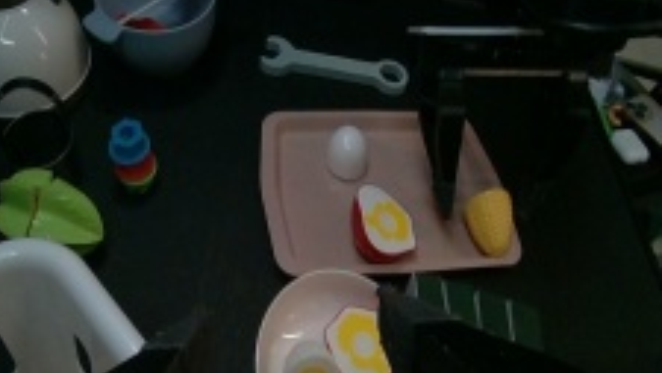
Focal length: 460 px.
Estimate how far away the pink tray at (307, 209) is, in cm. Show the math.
Real size ~ 14.4 cm
Opposite edges: (387, 113), (391, 271)
Apparent size = sqrt((391 - 387)**2 + (271 - 113)**2) = 158 px
Depth = focal length * real size / apparent size = 460 * 14.4 / 158 = 41.9 cm
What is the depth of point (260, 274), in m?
0.370
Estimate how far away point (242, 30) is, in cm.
51.9
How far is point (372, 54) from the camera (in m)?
0.521
